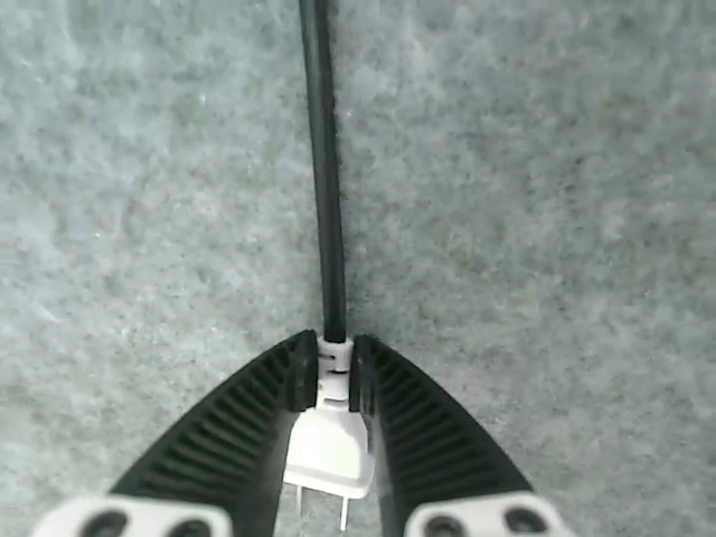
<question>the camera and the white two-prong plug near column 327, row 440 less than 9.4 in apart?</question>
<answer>Yes</answer>
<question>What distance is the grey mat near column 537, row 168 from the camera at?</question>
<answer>114 mm</answer>
